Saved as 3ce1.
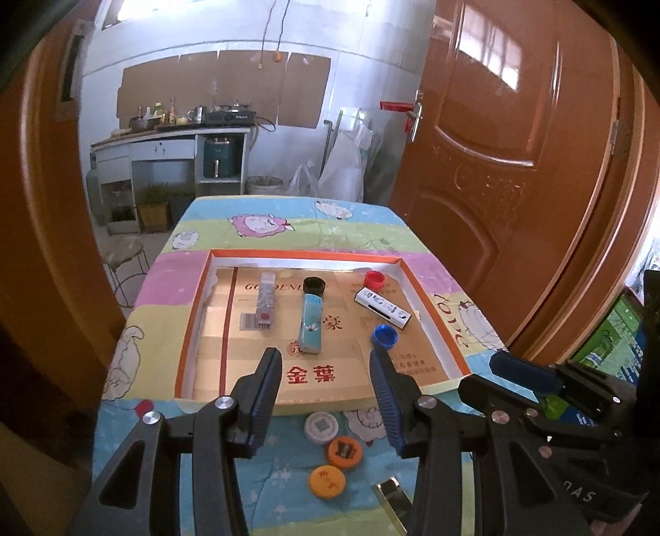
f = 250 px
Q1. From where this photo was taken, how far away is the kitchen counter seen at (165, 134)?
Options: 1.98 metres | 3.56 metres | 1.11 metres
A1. 1.11 metres

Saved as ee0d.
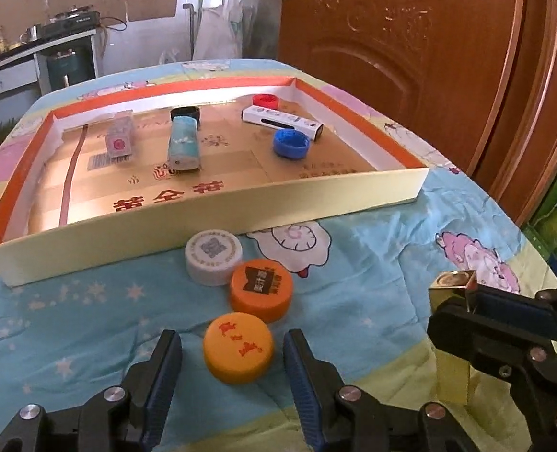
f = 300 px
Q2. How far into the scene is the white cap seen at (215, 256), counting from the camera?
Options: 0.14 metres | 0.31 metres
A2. 0.14 metres

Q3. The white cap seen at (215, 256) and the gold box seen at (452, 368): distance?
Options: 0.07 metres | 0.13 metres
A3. 0.13 metres

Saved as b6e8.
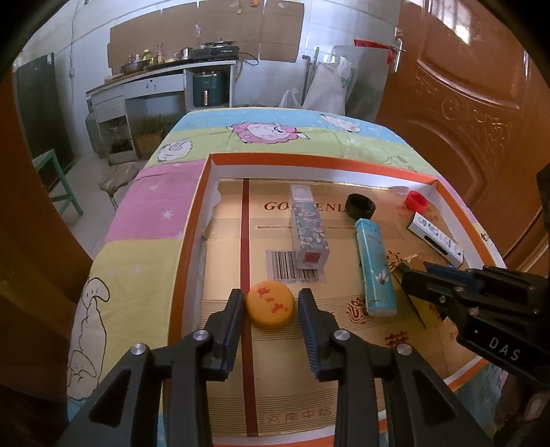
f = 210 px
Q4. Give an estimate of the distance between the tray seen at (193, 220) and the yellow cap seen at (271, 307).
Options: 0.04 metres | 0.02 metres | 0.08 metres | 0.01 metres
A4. 0.08 metres

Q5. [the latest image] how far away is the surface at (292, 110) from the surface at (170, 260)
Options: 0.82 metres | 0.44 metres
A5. 0.44 metres

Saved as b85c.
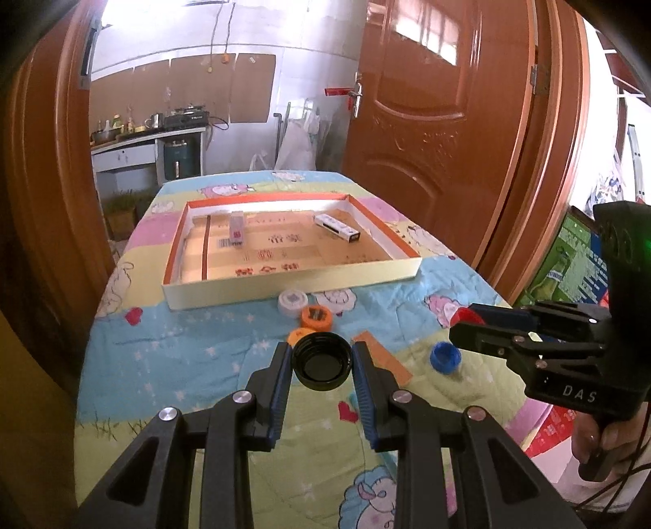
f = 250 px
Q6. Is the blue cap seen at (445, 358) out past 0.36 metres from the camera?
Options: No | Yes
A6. No

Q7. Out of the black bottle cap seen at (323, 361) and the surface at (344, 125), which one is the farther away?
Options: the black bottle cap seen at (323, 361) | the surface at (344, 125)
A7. the surface at (344, 125)

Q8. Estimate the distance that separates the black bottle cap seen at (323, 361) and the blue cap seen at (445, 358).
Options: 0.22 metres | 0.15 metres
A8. 0.15 metres

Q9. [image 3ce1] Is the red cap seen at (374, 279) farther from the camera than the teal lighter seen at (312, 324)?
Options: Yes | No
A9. Yes

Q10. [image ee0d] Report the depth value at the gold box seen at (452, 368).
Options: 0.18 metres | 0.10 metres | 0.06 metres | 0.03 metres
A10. 0.10 metres

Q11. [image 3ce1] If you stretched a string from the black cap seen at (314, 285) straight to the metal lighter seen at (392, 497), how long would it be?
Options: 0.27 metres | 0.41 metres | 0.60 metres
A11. 0.27 metres

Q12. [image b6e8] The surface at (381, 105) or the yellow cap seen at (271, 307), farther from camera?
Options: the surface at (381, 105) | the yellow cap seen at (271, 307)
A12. the surface at (381, 105)

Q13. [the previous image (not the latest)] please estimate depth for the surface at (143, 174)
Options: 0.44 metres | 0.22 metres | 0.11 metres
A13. 0.22 metres

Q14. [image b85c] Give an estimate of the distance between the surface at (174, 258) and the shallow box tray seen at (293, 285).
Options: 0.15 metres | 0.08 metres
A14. 0.15 metres

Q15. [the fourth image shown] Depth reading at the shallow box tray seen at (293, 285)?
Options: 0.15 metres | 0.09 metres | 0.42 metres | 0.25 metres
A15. 0.25 metres

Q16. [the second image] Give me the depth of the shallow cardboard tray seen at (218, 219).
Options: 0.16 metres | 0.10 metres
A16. 0.16 metres

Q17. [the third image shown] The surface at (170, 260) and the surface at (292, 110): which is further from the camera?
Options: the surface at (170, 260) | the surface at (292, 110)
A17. the surface at (292, 110)

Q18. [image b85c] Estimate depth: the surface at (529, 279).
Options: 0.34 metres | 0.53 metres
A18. 0.53 metres

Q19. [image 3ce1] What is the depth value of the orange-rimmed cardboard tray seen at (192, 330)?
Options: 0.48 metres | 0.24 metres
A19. 0.24 metres

